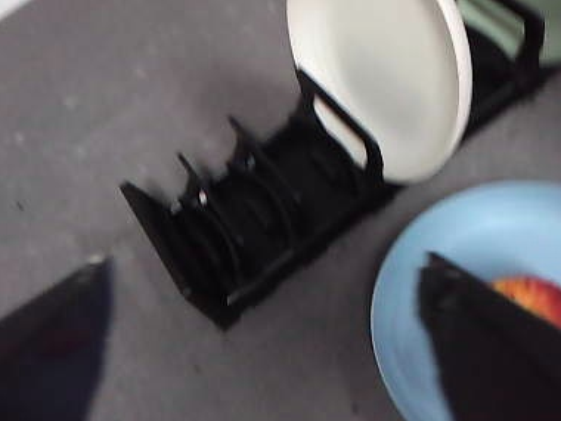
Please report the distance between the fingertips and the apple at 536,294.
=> 32.1 cm
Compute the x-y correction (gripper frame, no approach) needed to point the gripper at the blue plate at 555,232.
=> Right by 20.6 cm and down by 15.7 cm
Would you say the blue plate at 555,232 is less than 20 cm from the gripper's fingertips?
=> No
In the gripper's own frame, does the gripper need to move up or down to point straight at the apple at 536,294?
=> Down
